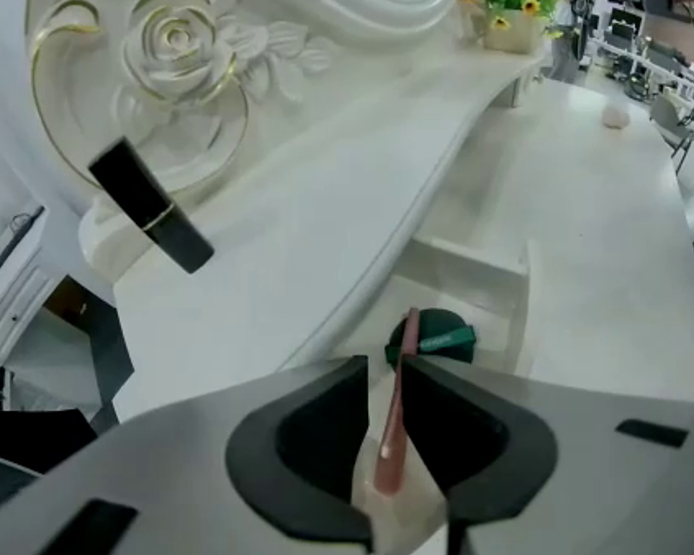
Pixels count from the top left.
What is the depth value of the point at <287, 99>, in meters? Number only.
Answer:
0.165
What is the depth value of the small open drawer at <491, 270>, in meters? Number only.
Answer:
0.133
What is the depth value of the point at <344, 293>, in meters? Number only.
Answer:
0.105
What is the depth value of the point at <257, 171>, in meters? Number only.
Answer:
0.175
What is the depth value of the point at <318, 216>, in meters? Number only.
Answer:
0.133
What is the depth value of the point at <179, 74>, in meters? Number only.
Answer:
0.092
